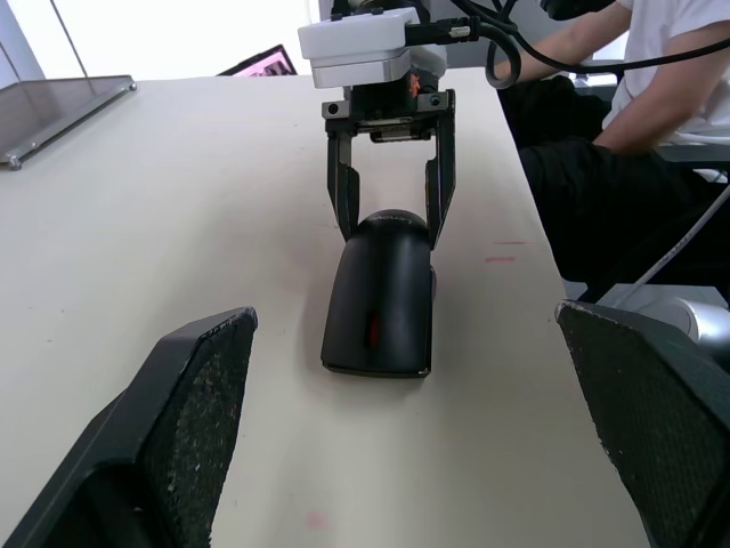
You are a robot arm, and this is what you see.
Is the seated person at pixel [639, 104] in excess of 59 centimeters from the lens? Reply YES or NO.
YES
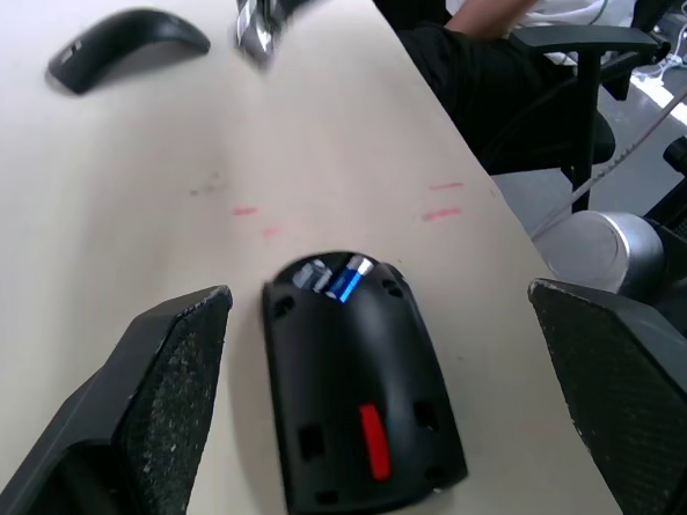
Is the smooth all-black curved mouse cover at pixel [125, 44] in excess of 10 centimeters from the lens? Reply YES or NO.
YES
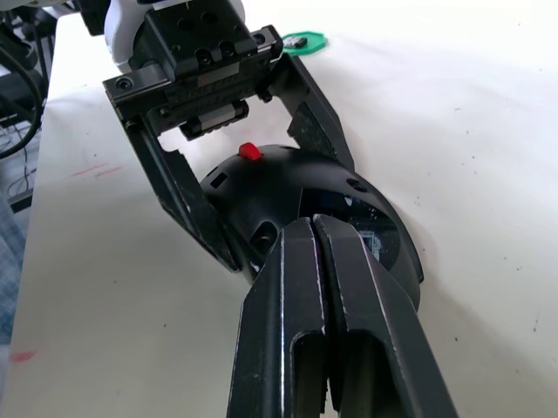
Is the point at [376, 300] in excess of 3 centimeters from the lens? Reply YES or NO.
YES
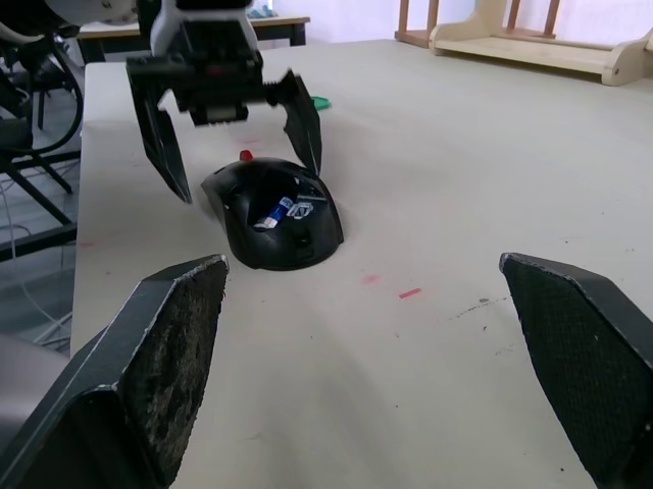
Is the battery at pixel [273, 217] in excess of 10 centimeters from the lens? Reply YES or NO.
YES
